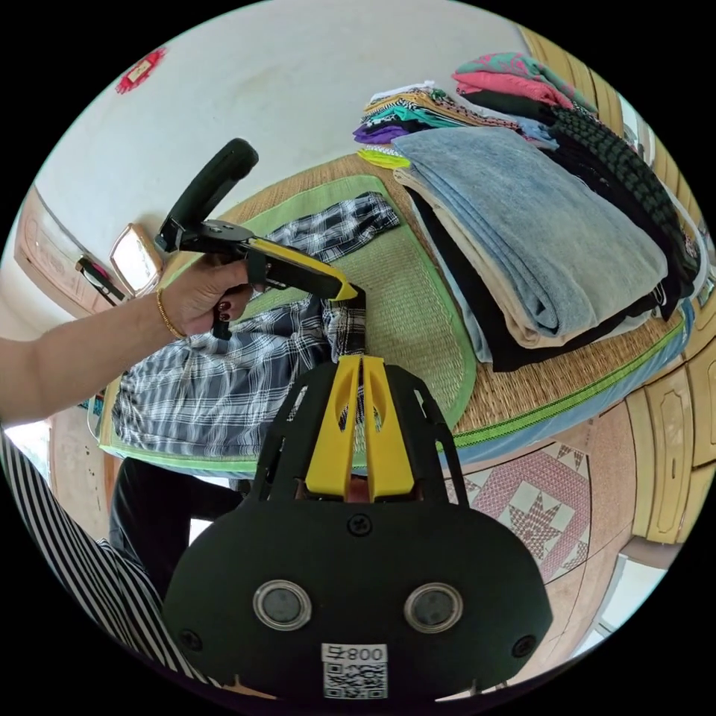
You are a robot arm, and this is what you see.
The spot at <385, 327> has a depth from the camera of 217 millimetres.
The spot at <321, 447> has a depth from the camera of 70 millimetres.
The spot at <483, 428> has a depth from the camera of 155 millimetres.
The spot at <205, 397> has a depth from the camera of 250 millimetres.
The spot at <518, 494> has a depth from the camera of 441 millimetres.
